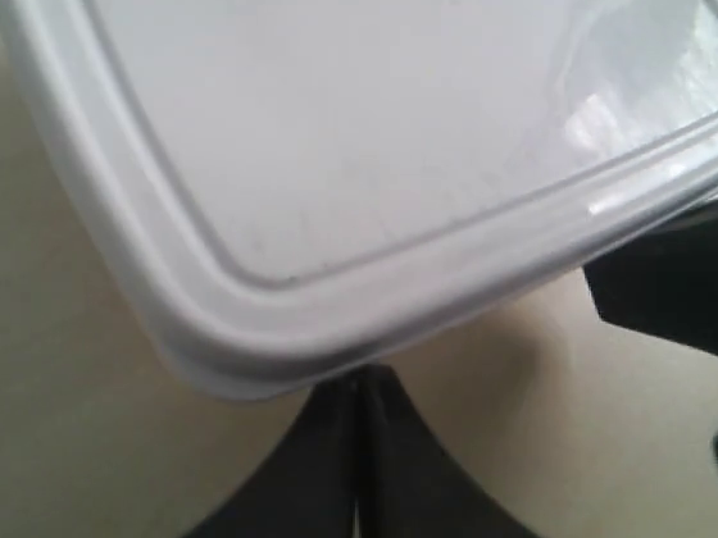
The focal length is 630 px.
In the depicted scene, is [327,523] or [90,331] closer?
[327,523]

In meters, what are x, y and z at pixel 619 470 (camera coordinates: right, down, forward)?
(0.074, 0.057, 0.184)

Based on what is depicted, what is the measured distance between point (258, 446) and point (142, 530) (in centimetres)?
3.1

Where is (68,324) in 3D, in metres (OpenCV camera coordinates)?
(-0.071, 0.013, 0.155)

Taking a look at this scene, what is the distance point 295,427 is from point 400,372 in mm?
86

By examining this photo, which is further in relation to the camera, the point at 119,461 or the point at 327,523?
the point at 119,461

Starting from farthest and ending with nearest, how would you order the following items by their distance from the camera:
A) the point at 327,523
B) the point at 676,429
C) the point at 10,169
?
the point at 676,429, the point at 10,169, the point at 327,523

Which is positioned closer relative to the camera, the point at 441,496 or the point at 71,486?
the point at 441,496

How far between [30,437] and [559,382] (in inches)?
5.51

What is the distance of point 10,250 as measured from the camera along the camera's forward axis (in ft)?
0.517

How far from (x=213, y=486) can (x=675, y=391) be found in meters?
0.141

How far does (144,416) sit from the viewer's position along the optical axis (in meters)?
0.152

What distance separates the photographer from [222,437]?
156mm

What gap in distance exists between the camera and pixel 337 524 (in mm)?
69

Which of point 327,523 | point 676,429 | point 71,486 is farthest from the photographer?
point 676,429

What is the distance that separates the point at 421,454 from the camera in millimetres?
86

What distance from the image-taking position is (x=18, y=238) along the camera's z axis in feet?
0.521

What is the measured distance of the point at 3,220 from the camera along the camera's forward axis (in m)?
0.160

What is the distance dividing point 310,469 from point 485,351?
0.371ft

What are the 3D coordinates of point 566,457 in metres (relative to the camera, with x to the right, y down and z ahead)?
(0.058, 0.053, 0.180)

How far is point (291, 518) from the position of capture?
7.0cm

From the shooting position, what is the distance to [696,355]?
20.6cm
